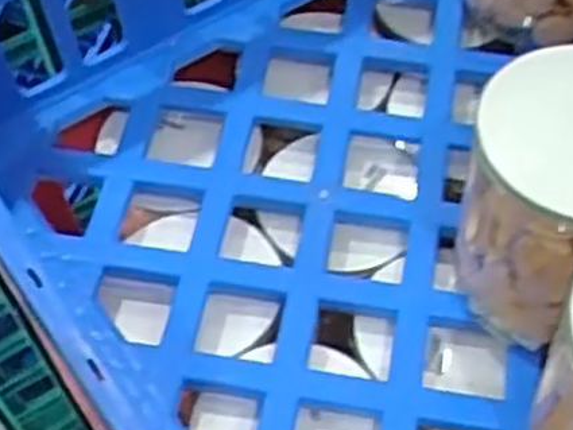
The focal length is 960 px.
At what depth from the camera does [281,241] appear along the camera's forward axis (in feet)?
1.818

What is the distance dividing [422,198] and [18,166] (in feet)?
0.756

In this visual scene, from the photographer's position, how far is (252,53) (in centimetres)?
59.7

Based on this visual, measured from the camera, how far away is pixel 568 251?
409 mm

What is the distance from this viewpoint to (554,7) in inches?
22.34

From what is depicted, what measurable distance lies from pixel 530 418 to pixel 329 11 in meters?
0.315

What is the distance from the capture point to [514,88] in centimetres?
42.7

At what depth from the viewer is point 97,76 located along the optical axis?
581 mm

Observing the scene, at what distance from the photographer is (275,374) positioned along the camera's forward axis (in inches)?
18.44

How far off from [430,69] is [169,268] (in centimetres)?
21.0

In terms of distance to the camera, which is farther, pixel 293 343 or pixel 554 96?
pixel 293 343

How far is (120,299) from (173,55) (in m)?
0.165

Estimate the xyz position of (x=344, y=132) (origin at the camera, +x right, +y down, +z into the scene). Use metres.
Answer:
(0.034, -0.049, 0.566)

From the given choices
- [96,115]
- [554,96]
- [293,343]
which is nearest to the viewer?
[554,96]

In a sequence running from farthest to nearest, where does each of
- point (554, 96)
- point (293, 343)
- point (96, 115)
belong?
point (96, 115) → point (293, 343) → point (554, 96)

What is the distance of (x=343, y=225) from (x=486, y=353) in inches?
4.12

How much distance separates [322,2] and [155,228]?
18.9cm

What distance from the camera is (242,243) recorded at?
55.3cm

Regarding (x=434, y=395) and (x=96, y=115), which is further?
(x=96, y=115)

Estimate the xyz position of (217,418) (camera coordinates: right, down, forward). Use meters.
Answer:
(-0.034, 0.101, 0.477)

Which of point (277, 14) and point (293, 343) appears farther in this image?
point (277, 14)

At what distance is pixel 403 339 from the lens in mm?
484

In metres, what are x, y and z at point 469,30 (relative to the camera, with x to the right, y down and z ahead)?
(0.120, -0.121, 0.622)
